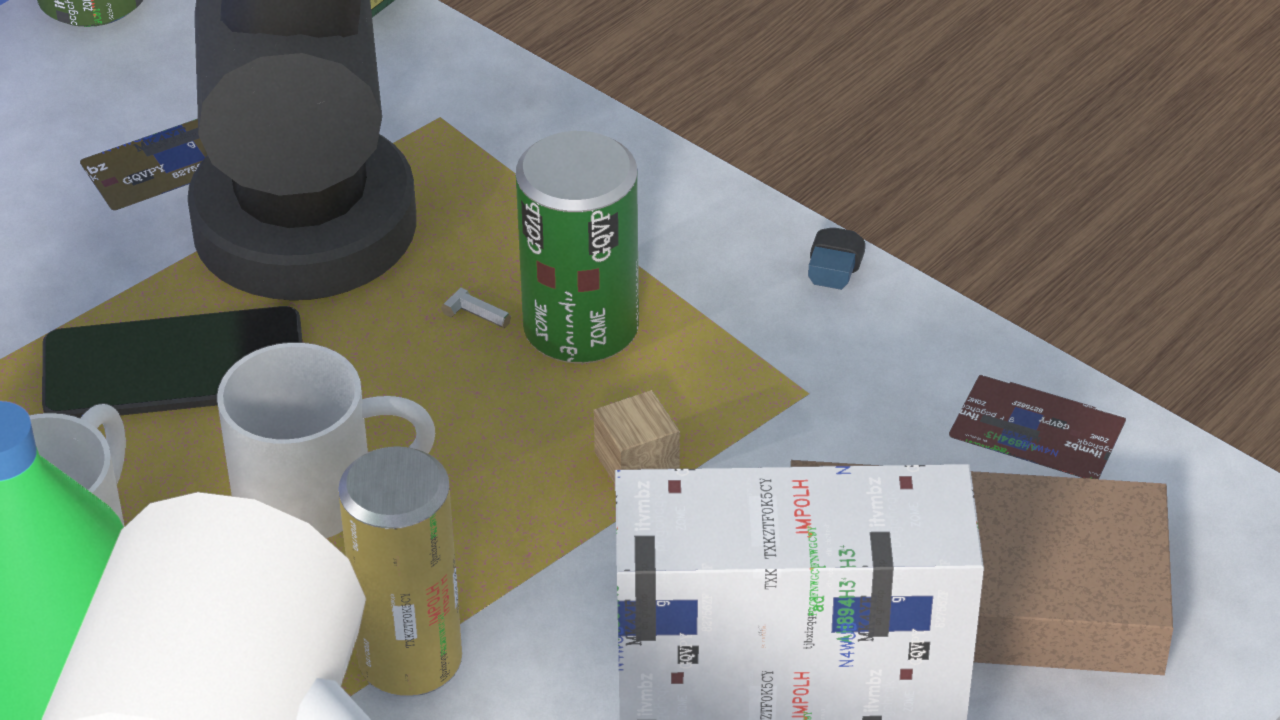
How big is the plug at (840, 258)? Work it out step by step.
Physical span ≈ 2.9 cm
Edge pixels: (810, 253), (860, 262)
Apparent span = √((860 − 810)² + (262 − 253)²) = 51 px
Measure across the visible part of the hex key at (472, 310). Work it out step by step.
Physical span ≈ 3.7 cm
Edge pixels: (448, 299), (505, 327)
Apparent span = √((505 − 448)² + (327 − 299)²) = 64 px
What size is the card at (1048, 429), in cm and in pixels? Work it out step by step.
Physical span ≈ 8.5 cm
Edge pixels: (964, 404), (1112, 449)
Apparent span = √((1112 − 964)² + (449 − 404)²) = 155 px
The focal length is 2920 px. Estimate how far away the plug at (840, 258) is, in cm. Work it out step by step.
Distance = focal length × physical span / apparent span = 2920 × 2.9 / 51 = 166.0 cm
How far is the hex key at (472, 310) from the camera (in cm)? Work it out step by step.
Distance = focal length × physical span / apparent span = 2920 × 3.7 / 64 = 168.8 cm
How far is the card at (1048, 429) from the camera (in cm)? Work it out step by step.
Distance = focal length × physical span / apparent span = 2920 × 8.5 / 155 = 160.1 cm
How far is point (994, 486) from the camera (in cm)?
152.7
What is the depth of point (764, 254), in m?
1.71
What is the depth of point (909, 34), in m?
2.89
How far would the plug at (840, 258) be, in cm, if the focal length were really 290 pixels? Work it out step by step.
Distance = focal length × physical span / apparent span = 290 × 2.9 / 51 = 16.5 cm
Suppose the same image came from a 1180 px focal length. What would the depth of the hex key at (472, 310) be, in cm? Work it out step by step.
Distance = focal length × physical span / apparent span = 1180 × 3.7 / 64 = 68.2 cm
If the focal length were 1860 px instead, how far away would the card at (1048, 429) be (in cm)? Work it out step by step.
Distance = focal length × physical span / apparent span = 1860 × 8.5 / 155 = 102.0 cm
